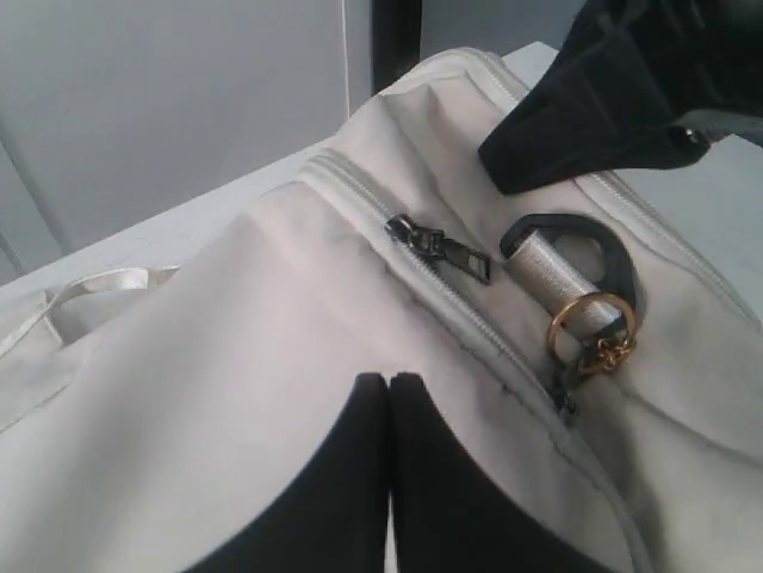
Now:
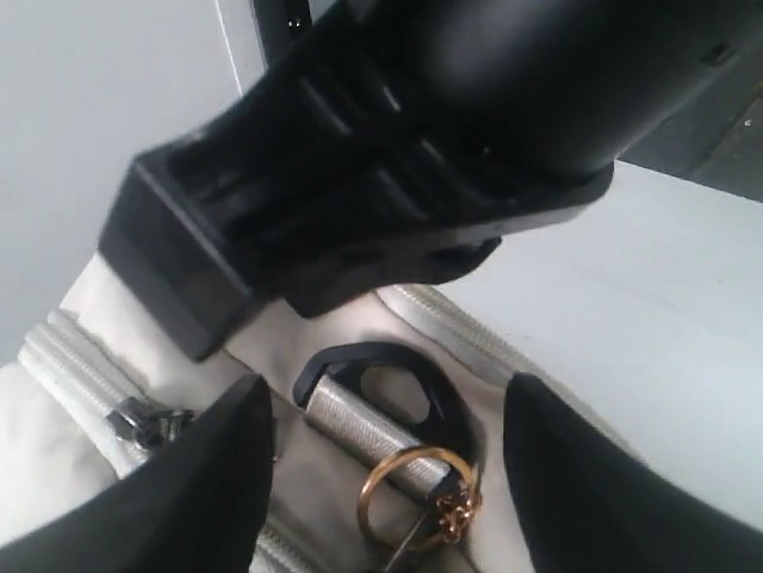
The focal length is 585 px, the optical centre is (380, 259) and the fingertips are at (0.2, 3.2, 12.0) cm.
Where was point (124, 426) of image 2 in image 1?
[402, 229]
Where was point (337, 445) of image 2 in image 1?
[529, 287]
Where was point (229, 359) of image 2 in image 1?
[453, 209]
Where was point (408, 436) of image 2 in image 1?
[590, 286]
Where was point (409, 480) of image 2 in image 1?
[583, 320]
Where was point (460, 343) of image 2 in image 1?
[641, 225]
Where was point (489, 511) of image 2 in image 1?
[644, 357]
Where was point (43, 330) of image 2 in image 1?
[325, 159]
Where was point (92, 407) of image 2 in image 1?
[371, 216]
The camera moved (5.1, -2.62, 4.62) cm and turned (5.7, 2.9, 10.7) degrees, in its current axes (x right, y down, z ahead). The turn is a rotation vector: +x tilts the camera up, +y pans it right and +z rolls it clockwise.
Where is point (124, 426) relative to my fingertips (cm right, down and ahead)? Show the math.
In image 1: (402, 229)
Lens distortion: small
Without the rotation = (402, 229) rotated by (-5.7, -2.9, -10.7) degrees = (372, 286)
Disparity in x = 372 - 124 = 248 px
Pixels from centre = 372 - 380 = -8 px
Depth = (focal length · move right - pixels from centre · move ahead) / disparity = (585 · 5.1 - (-8) · 4.62) / 248 = (2983.5 - (-36.96)) / 248 = 3020.46 / 248 = 12.2 cm
Right of the camera = (x - centre x) · depth / focal length = (124 - 380) · 12.2 / 585 = -5.3 cm
Down from the camera = (y - centre y) · depth / focal length = (426 - 259) · 12.2 / 585 = 3.5 cm
From the fingertips = (right, down, depth) - fingertips = (-5.3, 3.5, 12.2) - (0.2, 3.2, 12.0) = (-5.5, 0.3, 0.2) cm
Between the fingers? no
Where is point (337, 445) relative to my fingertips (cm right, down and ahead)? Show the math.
In image 1: (529, 287)
Lens distortion: small
Without the rotation = (529, 287) rotated by (-5.7, -2.9, -10.7) degrees = (507, 319)
Disparity in x = 507 - 337 = 170 px
Pixels from centre = 507 - 380 = 127 px
Depth = (focal length · move right - pixels from centre · move ahead) / disparity = (585 · 5.1 - 127 · 4.62) / 170 = (2983.5 - 586.74) / 170 = 2396.76 / 170 = 14.1 cm
Right of the camera = (x - centre x) · depth / focal length = (337 - 380) · 14.1 / 585 = -1.0 cm
Down from the camera = (y - centre y) · depth / focal length = (445 - 259) · 14.1 / 585 = 4.5 cm
From the fingertips = (right, down, depth) - fingertips = (-1.0, 4.5, 14.1) - (0.2, 3.2, 12.0) = (-1.2, 1.3, 2.1) cm
Between the fingers? no
